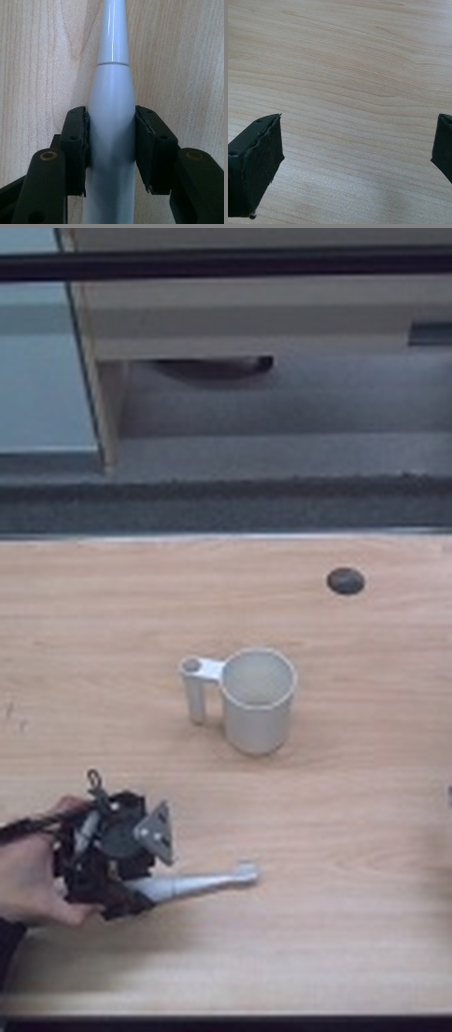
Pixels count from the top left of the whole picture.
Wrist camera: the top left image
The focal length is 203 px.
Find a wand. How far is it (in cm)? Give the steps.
Pixel: (114, 70)
Opposite edges: (88, 111), (135, 113)
Span in pixels = √((135 − 88)² + (113 − 111)²) = 47 px
True span ≈ 2.0 cm
Distance = focal length × true span ÷ span in pixels = 203 × 2.0 ÷ 47 = 8.6 cm
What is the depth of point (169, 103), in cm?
11.0
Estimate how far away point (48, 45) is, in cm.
10.9
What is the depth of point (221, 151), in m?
0.11
